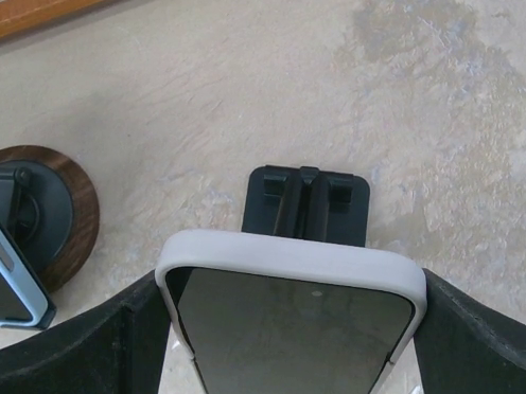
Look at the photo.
What lateral offset do the fingertips have to make up to be aligned with the round brown stand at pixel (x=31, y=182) (cm)? Return JSON. Positive means left. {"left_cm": 15.3}
What distance along the pointing axis separates the jaws from the round brown stand (cm)? Return JSON. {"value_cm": 10.7}
